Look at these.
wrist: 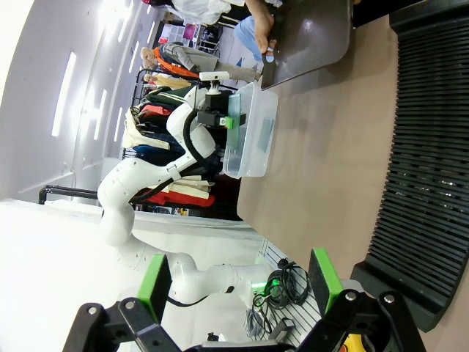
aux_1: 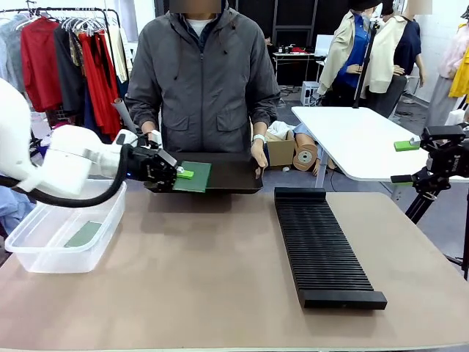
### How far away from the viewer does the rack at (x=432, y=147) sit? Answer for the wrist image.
31cm

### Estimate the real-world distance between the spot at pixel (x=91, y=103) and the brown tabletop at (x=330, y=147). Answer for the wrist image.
310cm

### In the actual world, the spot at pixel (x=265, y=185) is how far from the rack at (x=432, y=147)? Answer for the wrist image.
61cm

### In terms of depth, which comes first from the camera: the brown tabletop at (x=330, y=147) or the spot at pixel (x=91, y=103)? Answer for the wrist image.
the brown tabletop at (x=330, y=147)

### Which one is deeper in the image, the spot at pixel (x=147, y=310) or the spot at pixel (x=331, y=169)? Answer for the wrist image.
the spot at pixel (x=331, y=169)

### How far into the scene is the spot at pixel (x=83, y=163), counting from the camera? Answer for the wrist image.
292cm

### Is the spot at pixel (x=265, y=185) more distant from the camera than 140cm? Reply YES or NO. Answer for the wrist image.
NO

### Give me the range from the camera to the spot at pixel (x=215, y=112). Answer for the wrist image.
68cm

